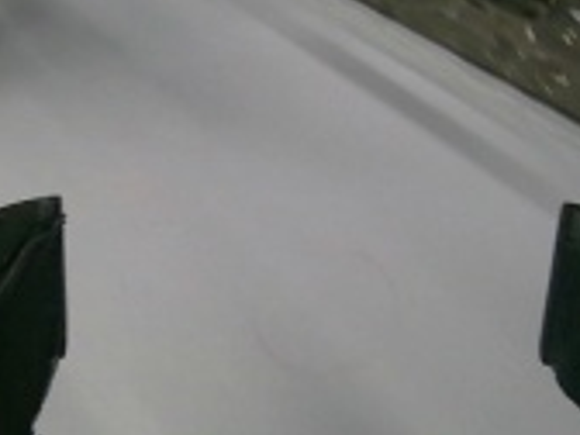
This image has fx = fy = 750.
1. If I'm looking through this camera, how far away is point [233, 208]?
231mm.
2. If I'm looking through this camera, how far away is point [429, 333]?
195mm.
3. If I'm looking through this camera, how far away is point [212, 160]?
246mm.
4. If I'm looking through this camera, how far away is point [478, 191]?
220mm.
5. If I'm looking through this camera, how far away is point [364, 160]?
235mm.
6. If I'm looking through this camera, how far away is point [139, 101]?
270mm.
